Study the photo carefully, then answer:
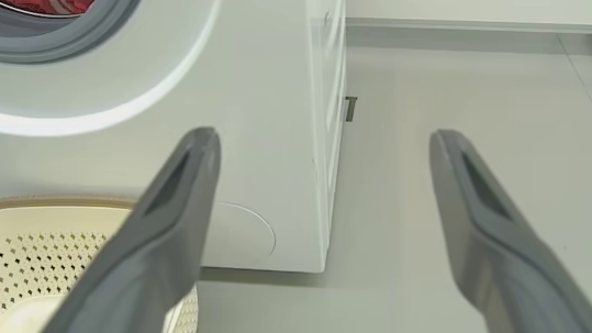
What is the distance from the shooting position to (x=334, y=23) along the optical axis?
0.622 metres

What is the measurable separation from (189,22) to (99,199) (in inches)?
8.85

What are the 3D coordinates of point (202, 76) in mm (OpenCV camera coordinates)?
(-82, -78, 466)

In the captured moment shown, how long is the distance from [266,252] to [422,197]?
255mm

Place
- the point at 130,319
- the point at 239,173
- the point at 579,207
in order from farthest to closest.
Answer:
1. the point at 579,207
2. the point at 239,173
3. the point at 130,319

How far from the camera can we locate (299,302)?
629 millimetres

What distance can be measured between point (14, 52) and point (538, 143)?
2.381 feet

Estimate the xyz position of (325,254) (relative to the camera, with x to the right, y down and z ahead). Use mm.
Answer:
(32, 96, 621)

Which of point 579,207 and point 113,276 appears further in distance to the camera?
point 579,207

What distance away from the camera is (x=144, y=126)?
511 mm

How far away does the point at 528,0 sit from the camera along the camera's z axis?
38.10 inches

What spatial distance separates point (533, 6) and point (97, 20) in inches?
32.40

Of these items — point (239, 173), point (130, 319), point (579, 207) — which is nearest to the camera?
point (130, 319)

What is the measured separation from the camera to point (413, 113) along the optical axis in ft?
2.974

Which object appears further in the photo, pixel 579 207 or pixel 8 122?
pixel 579 207

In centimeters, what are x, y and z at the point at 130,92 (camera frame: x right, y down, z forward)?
(-15.6, -6.9, 50.7)

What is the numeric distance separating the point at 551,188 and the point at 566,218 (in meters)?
0.057

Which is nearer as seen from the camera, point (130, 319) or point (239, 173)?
point (130, 319)

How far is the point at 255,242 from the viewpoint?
59.9 centimetres

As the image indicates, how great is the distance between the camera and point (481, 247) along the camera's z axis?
7.8 centimetres

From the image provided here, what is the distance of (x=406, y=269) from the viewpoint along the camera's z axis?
66.2 centimetres

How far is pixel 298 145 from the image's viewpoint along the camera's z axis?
1.662ft

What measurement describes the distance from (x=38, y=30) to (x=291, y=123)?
253 millimetres
